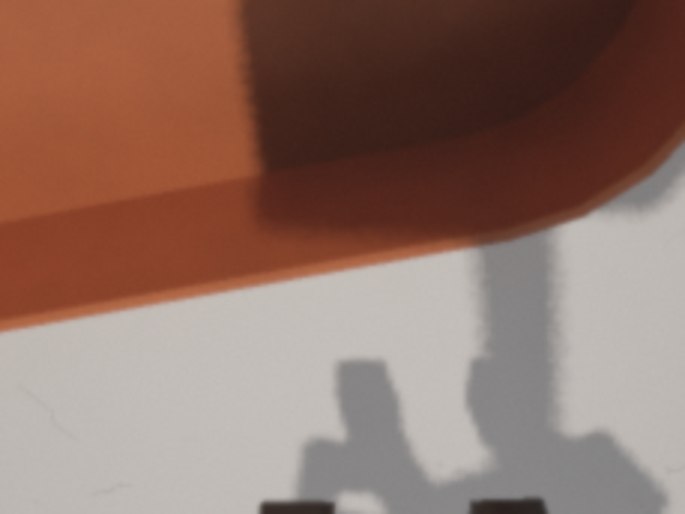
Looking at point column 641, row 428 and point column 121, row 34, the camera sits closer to point column 121, row 34.
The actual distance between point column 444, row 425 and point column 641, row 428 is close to 0.053 m.
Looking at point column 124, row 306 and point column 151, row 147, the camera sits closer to point column 124, row 306.
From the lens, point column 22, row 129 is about 0.161 m away.
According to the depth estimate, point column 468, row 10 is 0.155 m from the camera.
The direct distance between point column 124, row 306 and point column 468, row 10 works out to 0.079 m.
